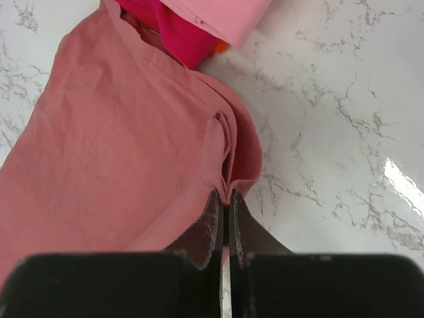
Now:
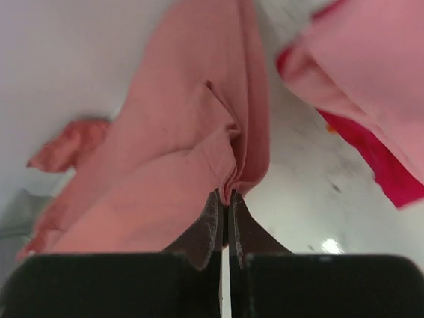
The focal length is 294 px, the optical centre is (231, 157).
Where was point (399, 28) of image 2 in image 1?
out of view
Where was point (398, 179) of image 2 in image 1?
[174, 28]
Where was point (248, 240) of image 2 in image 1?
on the gripper
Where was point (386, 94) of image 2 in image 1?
out of view
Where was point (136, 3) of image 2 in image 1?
out of view
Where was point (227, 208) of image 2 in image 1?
on the gripper
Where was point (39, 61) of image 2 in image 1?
out of view
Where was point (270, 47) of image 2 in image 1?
out of view
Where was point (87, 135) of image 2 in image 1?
out of view
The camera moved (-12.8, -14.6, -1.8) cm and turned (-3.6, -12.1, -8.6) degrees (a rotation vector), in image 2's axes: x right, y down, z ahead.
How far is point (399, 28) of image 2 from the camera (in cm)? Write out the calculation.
Same point in image 1: out of view, so can't triangulate
Depth by eye ~ 23.7 cm
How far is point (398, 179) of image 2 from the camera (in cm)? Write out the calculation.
Same point in image 1: (174, 28)
Lens distortion: small
Without the rotation = (174, 28) rotated by (3.6, 12.1, 8.6) degrees = (257, 4)
Parallax in y = 4 - 179 = -175 px
Pixels from centre = 4 - 157 = -153 px
Depth = (focal length * move down - pixels from centre * move ahead) / parallax = (294 * (-14.6) - (-153) * (-1.8)) / (-175) = (-4292.4 - 275.4) / (-175) = -4567.8 / (-175) = 26.1 cm
